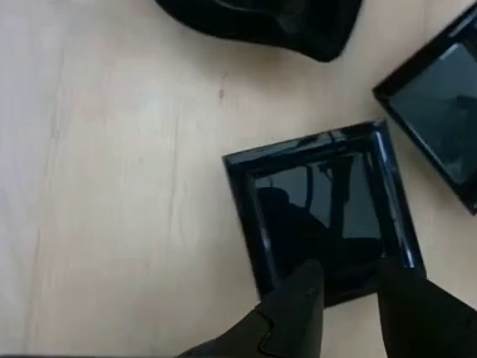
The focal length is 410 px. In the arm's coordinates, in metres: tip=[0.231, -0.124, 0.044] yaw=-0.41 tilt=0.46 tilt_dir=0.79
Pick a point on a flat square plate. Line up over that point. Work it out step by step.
Flat square plate: pixel (325, 209)
Spot straight below the gripper: (301, 265)
Gap right in the picture ≈ 0.007 m
Gap up in the picture ≈ 0.022 m
Picture right, in the arm's axes = (cos(yaw), sin(yaw)) = (cos(-0.41), sin(-0.41)) = (0.917, -0.399)
Picture up, in the arm's axes = (-sin(yaw), cos(yaw)) = (0.399, 0.917)
Move = gap right · picture right + gap up · picture up = 0.007 · (0.917, -0.399) + 0.022 · (0.399, 0.917) = (0.015, 0.017) m
Goal = tip + move = (0.231, -0.124) + (0.015, 0.017) = (0.246, -0.107) m
Distance to move = √(0.015² + 0.017²) = 0.023 m
Already lined up (within 0.02 m)? 0.023 ≥ 0.02, so no
